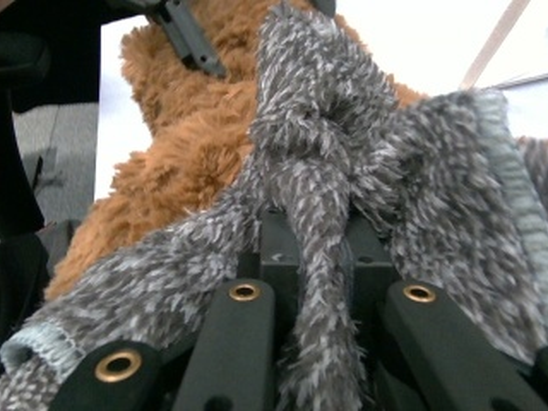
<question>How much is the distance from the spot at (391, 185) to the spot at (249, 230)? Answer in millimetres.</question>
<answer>Best guess: 41mm.</answer>
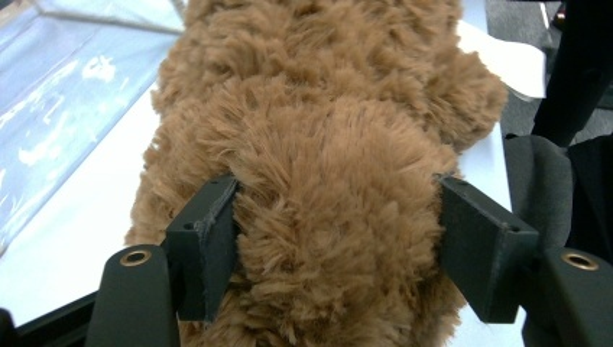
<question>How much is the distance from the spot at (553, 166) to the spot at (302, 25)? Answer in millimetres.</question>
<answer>Best guess: 316mm.</answer>
